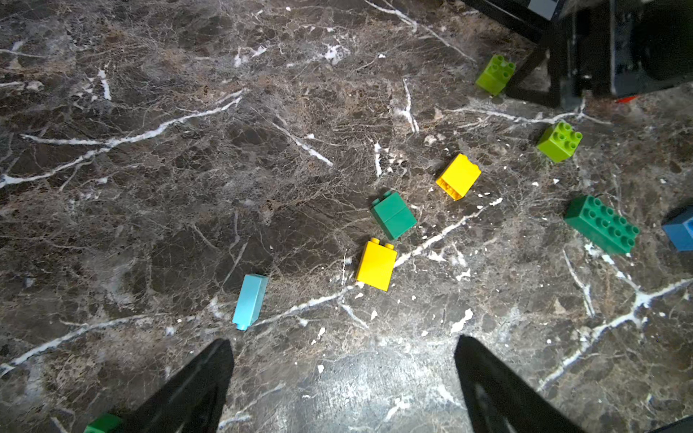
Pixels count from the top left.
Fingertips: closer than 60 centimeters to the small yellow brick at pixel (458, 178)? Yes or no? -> Yes
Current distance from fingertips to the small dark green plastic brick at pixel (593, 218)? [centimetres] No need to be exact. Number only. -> 33
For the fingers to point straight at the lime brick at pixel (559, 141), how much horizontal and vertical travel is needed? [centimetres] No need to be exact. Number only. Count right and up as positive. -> (+26, +3)
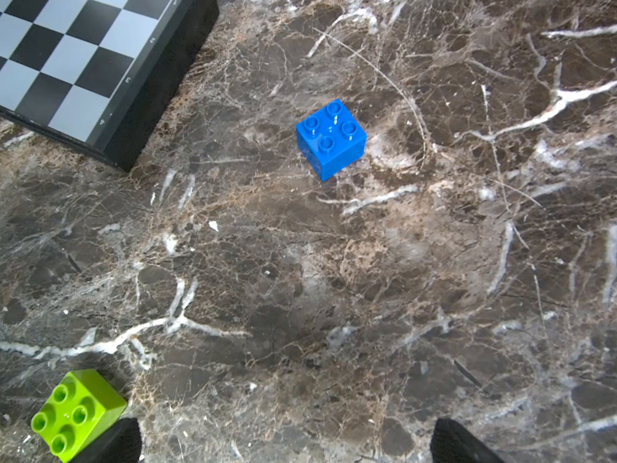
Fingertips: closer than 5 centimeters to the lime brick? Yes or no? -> No
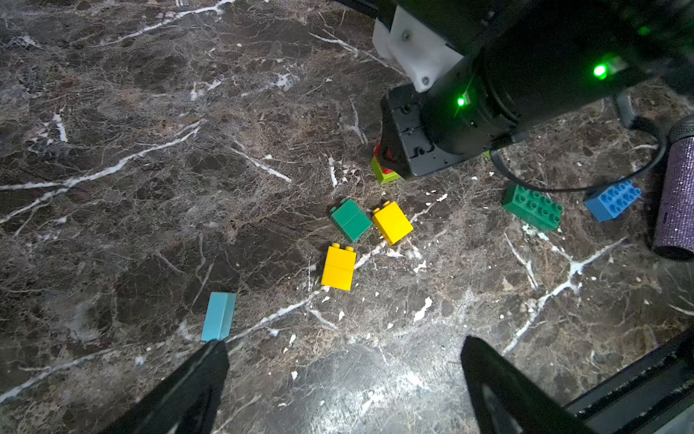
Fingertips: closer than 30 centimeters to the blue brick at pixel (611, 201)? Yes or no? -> No
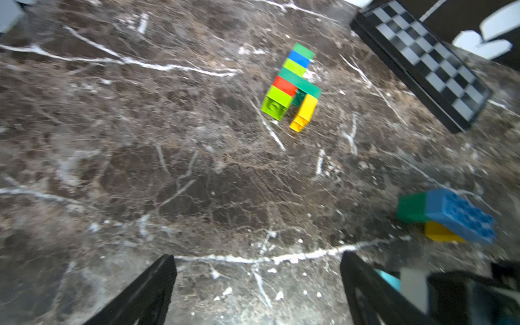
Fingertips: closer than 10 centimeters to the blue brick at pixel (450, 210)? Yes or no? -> No
